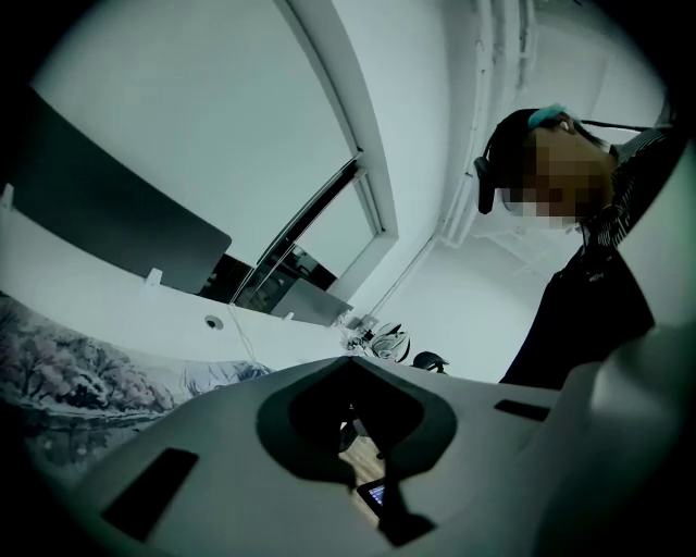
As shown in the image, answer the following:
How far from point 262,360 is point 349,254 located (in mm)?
1101

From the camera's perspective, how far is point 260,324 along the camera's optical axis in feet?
2.099

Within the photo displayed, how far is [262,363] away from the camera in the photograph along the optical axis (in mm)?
464

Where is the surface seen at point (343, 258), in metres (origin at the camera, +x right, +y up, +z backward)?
(-0.043, 0.167, -1.379)

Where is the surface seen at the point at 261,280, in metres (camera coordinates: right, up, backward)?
(-0.521, -0.012, -0.925)

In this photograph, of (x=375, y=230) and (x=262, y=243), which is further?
(x=375, y=230)

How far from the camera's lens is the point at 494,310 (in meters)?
2.075

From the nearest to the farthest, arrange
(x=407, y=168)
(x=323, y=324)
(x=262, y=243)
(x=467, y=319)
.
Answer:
1. (x=262, y=243)
2. (x=407, y=168)
3. (x=323, y=324)
4. (x=467, y=319)

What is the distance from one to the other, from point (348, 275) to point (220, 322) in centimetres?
115.3

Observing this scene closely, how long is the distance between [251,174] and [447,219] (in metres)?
2.422

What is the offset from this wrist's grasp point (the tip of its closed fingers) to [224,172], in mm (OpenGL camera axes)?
(-441, 425, -328)

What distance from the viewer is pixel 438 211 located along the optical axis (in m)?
2.051

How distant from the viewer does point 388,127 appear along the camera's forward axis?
631 mm

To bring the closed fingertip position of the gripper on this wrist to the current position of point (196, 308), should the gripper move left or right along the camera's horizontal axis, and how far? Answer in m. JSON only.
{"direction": "left", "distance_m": 0.496}

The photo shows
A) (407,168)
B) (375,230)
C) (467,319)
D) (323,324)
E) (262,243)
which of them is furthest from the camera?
(467,319)

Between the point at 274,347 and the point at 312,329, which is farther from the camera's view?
the point at 312,329

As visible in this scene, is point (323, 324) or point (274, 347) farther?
point (323, 324)

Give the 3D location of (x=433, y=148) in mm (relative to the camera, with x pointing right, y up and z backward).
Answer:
(678, 1034, -1026)

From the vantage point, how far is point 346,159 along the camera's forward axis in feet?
2.522

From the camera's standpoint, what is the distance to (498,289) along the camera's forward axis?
2.134 metres

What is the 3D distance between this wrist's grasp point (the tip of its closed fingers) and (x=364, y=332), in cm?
172.4

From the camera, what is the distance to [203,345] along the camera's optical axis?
34.4 centimetres

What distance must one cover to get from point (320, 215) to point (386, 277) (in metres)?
1.187

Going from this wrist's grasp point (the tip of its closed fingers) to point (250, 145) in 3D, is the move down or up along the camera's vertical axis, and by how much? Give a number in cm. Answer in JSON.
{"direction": "up", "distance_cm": 53.0}

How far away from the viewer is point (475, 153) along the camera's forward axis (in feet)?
3.483

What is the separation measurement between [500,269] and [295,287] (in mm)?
3192

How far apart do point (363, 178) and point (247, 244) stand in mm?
800
